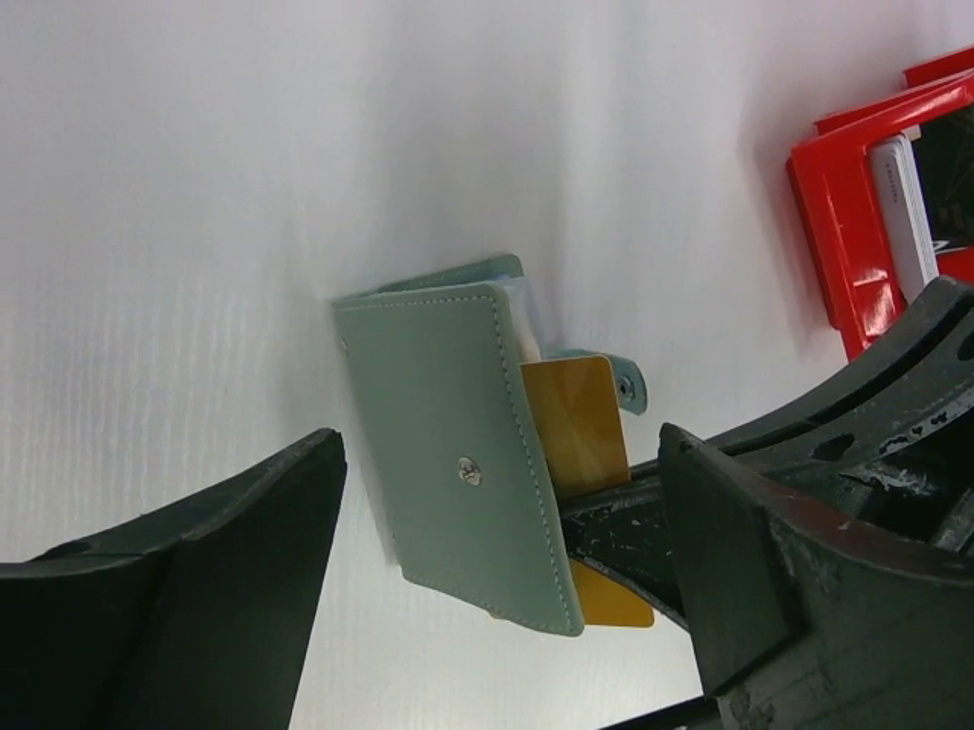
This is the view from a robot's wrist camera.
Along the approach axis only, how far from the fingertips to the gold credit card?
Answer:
About 13 millimeters.
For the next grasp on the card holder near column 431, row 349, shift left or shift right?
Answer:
Left.
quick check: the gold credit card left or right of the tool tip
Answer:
Right.
